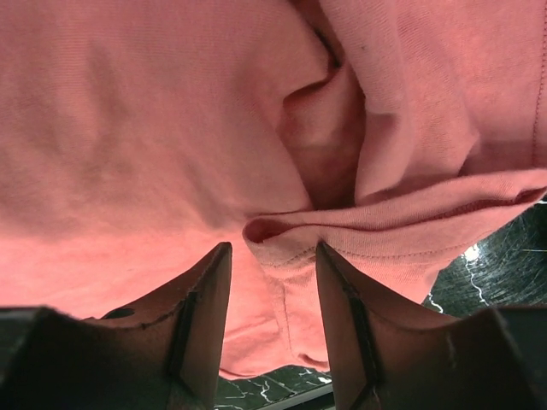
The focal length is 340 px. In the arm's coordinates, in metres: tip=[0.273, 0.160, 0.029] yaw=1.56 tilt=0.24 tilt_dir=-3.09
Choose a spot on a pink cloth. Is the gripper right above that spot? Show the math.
Pink cloth: at (172, 128)
Going straight down, the gripper lands at: (272, 252)
Gap right in the image: about -0.034 m
Gap up in the image: about 0.059 m
Image right, in the arm's axes = (cos(yaw), sin(yaw)) = (cos(1.56), sin(1.56)) = (0.011, 1.000)
Image up, in the arm's axes = (-sin(yaw), cos(yaw)) = (-1.000, 0.011)
Move = gap right * image right + gap up * image up = -0.034 * (0.011, 1.000) + 0.059 * (-1.000, 0.011) = (-0.059, -0.033) m
Target = tip + move = (0.273, 0.160) + (-0.059, -0.033) = (0.214, 0.127) m
Length of the move = sqrt((-0.059)^2 + (-0.033)^2) = 0.068 m
Lined up (within 0.02 m)? 0.068 >= 0.02, so no
